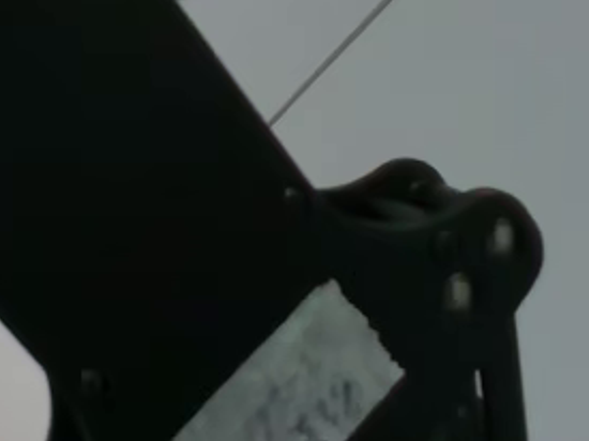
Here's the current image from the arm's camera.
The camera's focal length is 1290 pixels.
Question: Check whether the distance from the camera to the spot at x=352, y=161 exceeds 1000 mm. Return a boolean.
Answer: False

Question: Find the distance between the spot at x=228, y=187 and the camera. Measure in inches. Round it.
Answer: About 5 in

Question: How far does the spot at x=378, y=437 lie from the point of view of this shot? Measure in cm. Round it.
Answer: About 15 cm

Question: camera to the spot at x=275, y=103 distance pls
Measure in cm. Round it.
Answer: About 54 cm

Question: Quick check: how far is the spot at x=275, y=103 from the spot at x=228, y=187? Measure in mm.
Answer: About 403 mm

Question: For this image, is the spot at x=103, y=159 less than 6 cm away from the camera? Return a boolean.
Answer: False

